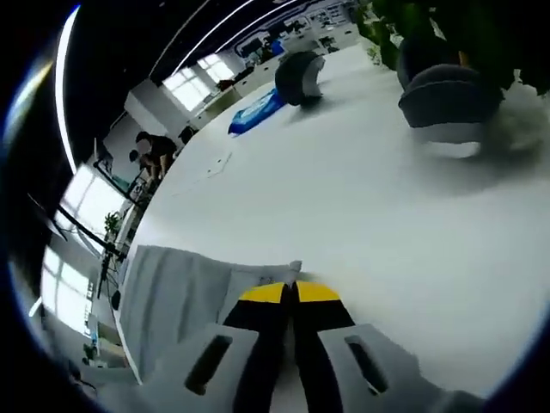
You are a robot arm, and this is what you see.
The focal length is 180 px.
**Question:** hey which is further back, the blue packet located at (x=255, y=111) or the tabletop located at (x=387, y=206)
**Answer:** blue packet

**Question:** Can you see whether the towel located at (x=176, y=288) or the spot at pixel (x=344, y=281) is farther from the camera?
**Answer:** towel located at (x=176, y=288)

**Question:** Compute the depth of the spot at pixel (x=335, y=64) in camera coordinates. I need it in centimetres. Leave out the unit.
**Answer:** 41.2

**Question:** The spot at pixel (x=218, y=298) — depth, in centimetres? Leave out the unit.
**Answer:** 16.9

**Question:** In the actual world, the tabletop located at (x=387, y=206) is how far from the blue packet located at (x=255, y=111), in centimetres? Leave out the unit.
**Answer:** 38.9

**Question:** What's the camera depth reading for the spot at pixel (x=168, y=300), in centimetres? Leave out the unit.
**Answer:** 21.9

